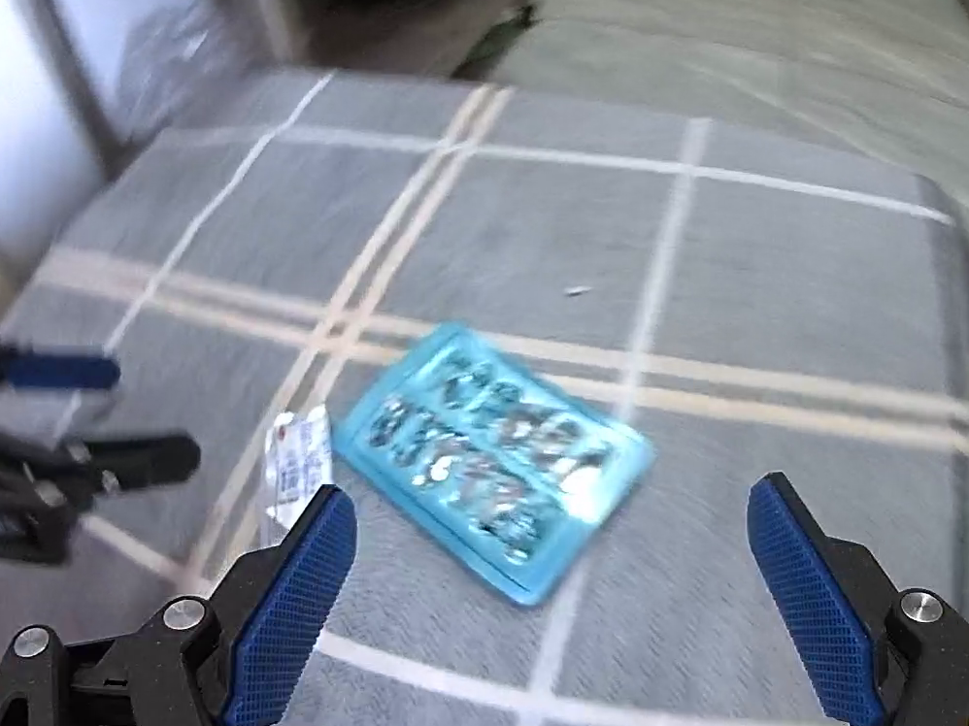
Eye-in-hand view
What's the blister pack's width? Approx. 6.7 centimetres.
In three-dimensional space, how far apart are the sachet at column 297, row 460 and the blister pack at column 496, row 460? Approx. 7.4 centimetres.
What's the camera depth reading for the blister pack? Approx. 19.2 centimetres.
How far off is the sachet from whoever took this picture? Approx. 19.8 centimetres.
